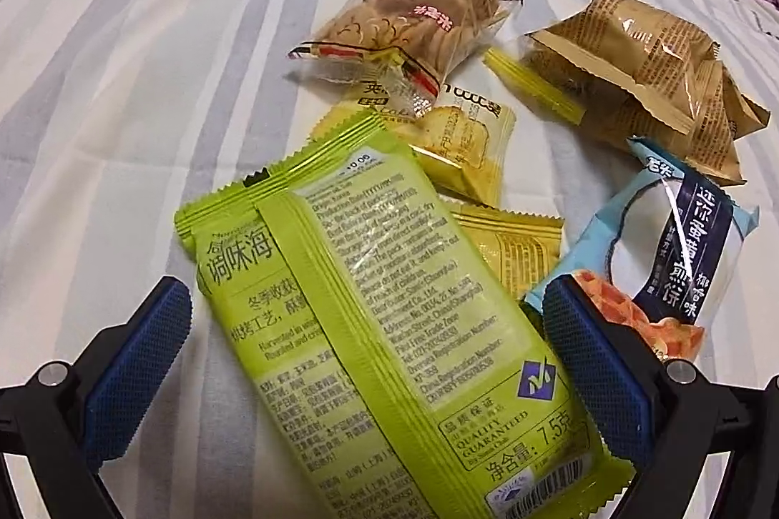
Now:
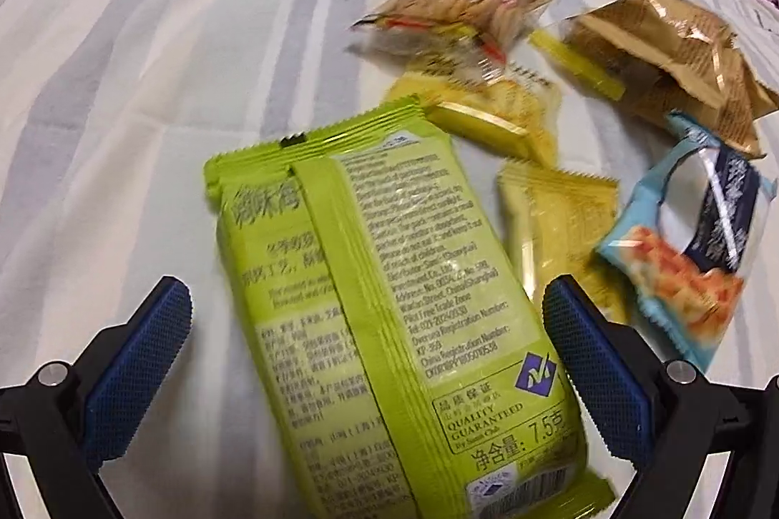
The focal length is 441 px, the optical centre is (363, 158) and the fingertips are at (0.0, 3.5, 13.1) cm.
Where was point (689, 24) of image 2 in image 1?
[656, 39]
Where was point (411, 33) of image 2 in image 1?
[345, 60]
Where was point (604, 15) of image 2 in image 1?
[564, 31]
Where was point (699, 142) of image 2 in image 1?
[661, 173]
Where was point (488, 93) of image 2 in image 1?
[422, 123]
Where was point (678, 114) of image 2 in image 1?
[640, 141]
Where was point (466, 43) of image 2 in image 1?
[396, 71]
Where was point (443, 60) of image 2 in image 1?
[378, 88]
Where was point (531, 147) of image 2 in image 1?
[468, 181]
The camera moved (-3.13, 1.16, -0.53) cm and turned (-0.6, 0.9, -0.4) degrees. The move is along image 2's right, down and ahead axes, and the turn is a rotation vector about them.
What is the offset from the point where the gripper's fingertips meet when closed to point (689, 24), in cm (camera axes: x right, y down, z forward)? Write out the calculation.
Same point in image 1: (656, 39)
Lens distortion: too large to triangulate
Estimated depth ≈ 15.6 cm
Right of the camera ≈ 15.1 cm
Down from the camera ≈ -6.2 cm
Offset = (right, down, depth) − fingertips = (15.1, -6.2, 15.6) − (0.0, 3.5, 13.1) = (15.1, -9.7, 2.5) cm
Would closing now pinch that exact spot? no
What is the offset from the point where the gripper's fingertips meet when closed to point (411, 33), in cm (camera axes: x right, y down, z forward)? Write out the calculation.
Same point in image 1: (345, 60)
Lens distortion: small
Corrected for the turn = (345, 60) rotated by (0.6, -0.9, 0.4) degrees = (339, 55)
Parallax in x = 339 − 411 = -72 px
Pixels from centre = 339 − 363 = -24 px
Depth = (focal length × move right − pixels from centre × move ahead) ÷ parallax = (441 × (-3.13) − (-24) × (-0.53)) ÷ (-72) = (-1380.33 − 12.72) ÷ (-72) = -1393.05 ÷ (-72) = 19.3 cm
Right of the camera ≈ 2.2 cm
Down from the camera ≈ -5.7 cm
Offset = (right, down, depth) − fingertips = (2.2, -5.7, 19.3) − (0.0, 3.5, 13.1) = (2.2, -9.2, 6.2) cm
Would closing now pinch that exact spot? no
